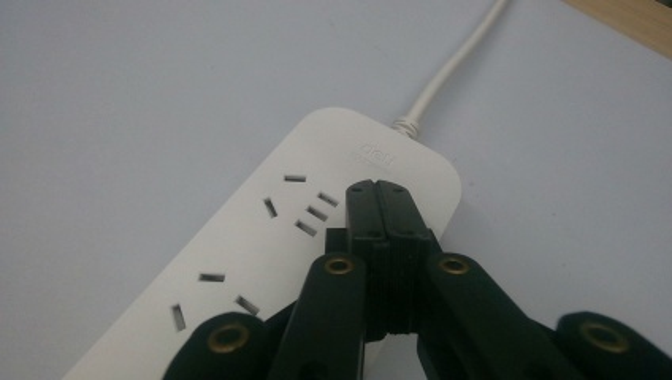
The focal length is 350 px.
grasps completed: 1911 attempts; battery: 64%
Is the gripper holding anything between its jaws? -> No, the jaws are closed together with nothing visible between them.
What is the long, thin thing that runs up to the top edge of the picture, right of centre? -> A white cable
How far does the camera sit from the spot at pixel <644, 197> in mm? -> 156
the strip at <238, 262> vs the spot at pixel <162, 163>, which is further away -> spot at pixel <162, 163>
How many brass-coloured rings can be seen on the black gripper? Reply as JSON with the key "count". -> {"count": 4}
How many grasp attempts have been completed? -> 1911 attempts
